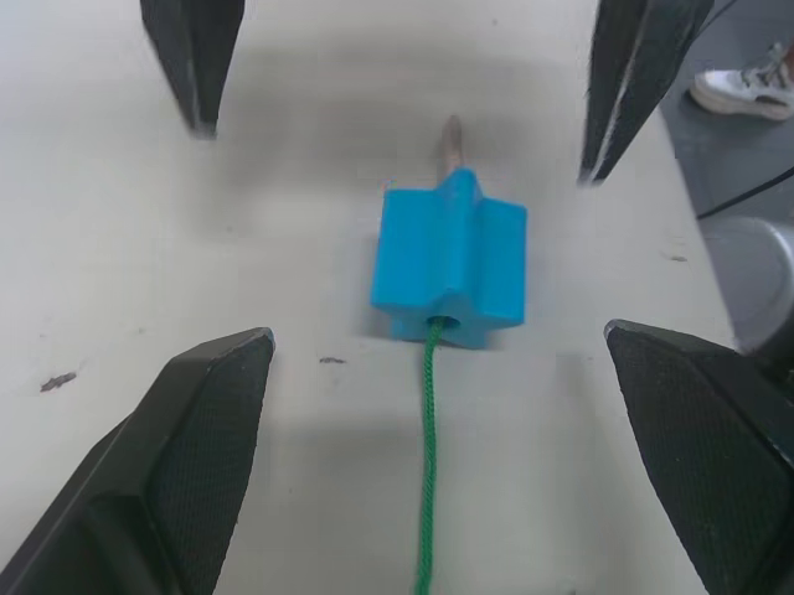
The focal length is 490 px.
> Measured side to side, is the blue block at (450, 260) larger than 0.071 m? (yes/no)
no
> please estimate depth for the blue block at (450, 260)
The camera is 8.9 cm from the blue block at (450, 260).
